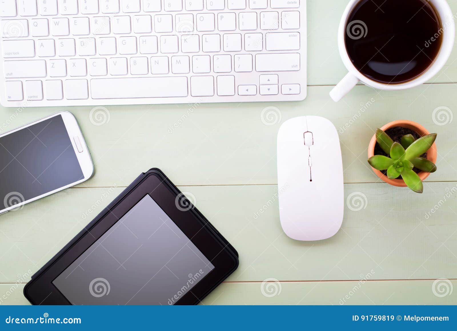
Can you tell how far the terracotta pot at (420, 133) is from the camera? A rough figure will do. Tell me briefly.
In this image, the depth of the terracotta pot at (420, 133) is roughly 33 centimetres.
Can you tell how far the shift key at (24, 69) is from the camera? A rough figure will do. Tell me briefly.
In this image, the depth of the shift key at (24, 69) is roughly 34 centimetres.
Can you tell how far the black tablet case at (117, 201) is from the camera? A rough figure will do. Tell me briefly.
In this image, the depth of the black tablet case at (117, 201) is roughly 35 centimetres.
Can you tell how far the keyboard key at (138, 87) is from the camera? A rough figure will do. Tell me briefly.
In this image, the depth of the keyboard key at (138, 87) is roughly 34 centimetres.
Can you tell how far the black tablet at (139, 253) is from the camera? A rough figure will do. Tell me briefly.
In this image, the depth of the black tablet at (139, 253) is roughly 35 centimetres.
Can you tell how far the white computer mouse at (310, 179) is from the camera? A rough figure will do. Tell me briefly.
In this image, the depth of the white computer mouse at (310, 179) is roughly 33 centimetres.
